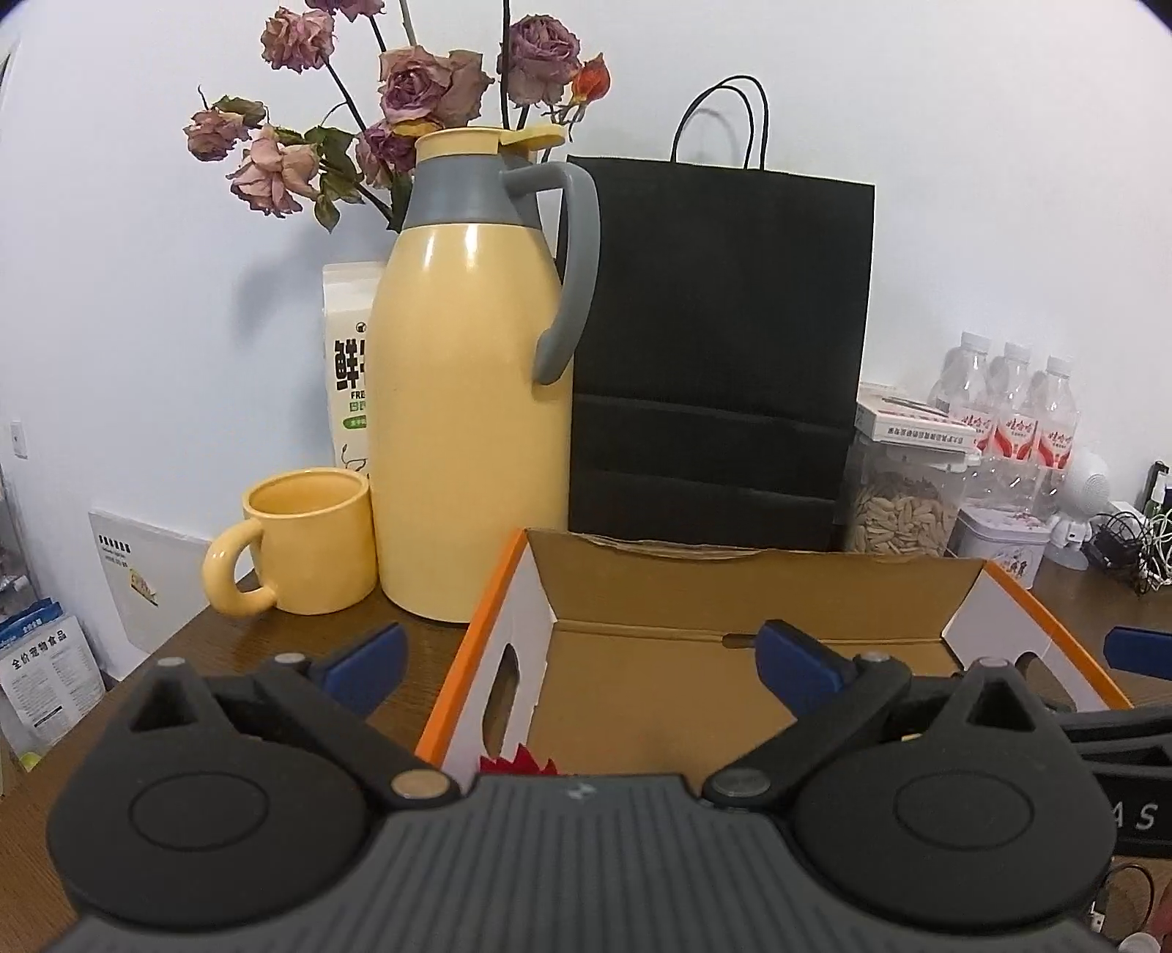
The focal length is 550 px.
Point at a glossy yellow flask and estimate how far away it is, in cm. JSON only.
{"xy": [469, 410], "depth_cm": 30.3}
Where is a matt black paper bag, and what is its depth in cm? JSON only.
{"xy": [718, 352], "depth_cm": 41.5}
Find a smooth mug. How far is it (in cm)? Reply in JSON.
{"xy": [308, 542], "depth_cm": 32.4}
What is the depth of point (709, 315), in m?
0.408
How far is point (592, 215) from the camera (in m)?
0.259
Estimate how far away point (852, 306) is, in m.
0.371
